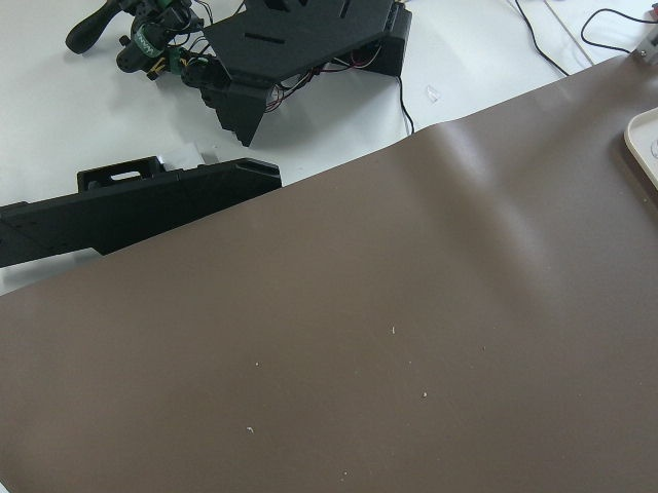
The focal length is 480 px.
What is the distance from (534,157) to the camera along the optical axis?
58.2 centimetres

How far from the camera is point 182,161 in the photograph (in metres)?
0.656

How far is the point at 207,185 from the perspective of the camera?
20.83 inches

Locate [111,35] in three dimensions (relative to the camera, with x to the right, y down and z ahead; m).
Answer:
(-0.345, -0.339, 0.755)

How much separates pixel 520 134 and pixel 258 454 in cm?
47.7

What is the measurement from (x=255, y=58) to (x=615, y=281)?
0.495 m

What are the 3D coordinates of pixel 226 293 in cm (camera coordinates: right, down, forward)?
(-11.1, 4.8, 51.7)

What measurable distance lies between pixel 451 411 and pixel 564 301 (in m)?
0.176

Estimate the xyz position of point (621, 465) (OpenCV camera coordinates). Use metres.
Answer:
(0.288, 0.214, 0.469)

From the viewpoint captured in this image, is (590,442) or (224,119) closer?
(590,442)

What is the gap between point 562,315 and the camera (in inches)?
20.41

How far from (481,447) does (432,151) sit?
13.11 inches

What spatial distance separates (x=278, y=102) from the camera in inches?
27.76

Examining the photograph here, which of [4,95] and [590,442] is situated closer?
[590,442]

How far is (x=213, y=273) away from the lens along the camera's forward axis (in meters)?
0.524

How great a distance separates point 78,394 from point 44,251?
197 mm

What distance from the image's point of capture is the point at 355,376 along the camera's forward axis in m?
0.491

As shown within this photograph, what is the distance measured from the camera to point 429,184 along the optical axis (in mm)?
567

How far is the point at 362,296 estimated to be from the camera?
0.520 metres

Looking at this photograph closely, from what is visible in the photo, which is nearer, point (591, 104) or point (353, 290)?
point (353, 290)

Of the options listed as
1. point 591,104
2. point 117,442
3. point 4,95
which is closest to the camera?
point 117,442

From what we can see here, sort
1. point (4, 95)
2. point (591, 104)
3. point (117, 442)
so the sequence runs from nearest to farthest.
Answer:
point (117, 442) → point (591, 104) → point (4, 95)

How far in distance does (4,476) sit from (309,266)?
1.172 feet
